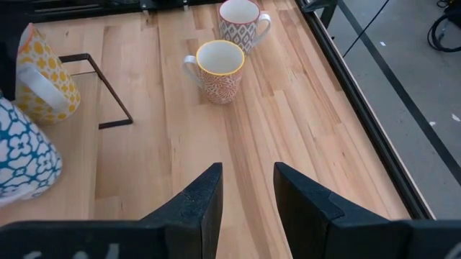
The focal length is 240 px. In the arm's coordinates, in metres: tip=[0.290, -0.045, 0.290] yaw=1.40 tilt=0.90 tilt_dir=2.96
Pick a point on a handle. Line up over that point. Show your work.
Handle: at (31, 78)
Where the gripper would land: (233, 242)
Error right in the image ≈ -0.194 m
Error up in the image ≈ 0.114 m
Image right, in the arm's axes = (cos(yaw), sin(yaw)) = (cos(1.40), sin(1.40)) = (0.170, 0.985)
Image up, in the arm's axes = (-sin(yaw), cos(yaw)) = (-0.985, 0.170)
Move = error right × image right + error up × image up = -0.194 × (0.170, 0.985) + 0.114 × (-0.985, 0.170) = (-0.145, -0.172) m
Target = tip + move = (0.290, -0.045) + (-0.145, -0.172) = (0.145, -0.217) m
Length of the move = √((-0.145)² + (-0.172)²) = 0.225 m
Lined up to begin with (within 0.02 m)? 0.225 ≥ 0.02, so no
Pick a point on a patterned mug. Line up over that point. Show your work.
Patterned mug: at (31, 160)
Where the gripper would land: (233, 242)
Error right in the image ≈ -0.184 m
Error up in the image ≈ 0.042 m
Image right, in the arm's axes = (cos(yaw), sin(yaw)) = (cos(1.40), sin(1.40)) = (0.170, 0.985)
Image up, in the arm's axes = (-sin(yaw), cos(yaw)) = (-0.985, 0.170)
Move = error right × image right + error up × image up = -0.184 × (0.170, 0.985) + 0.042 × (-0.985, 0.170) = (-0.073, -0.174) m
Target = tip + move = (0.290, -0.045) + (-0.073, -0.174) = (0.217, -0.219) m
Length of the move = √((-0.073)² + (-0.174)²) = 0.189 m
Lined up to begin with (within 0.02 m)? 0.189 ≥ 0.02, so no
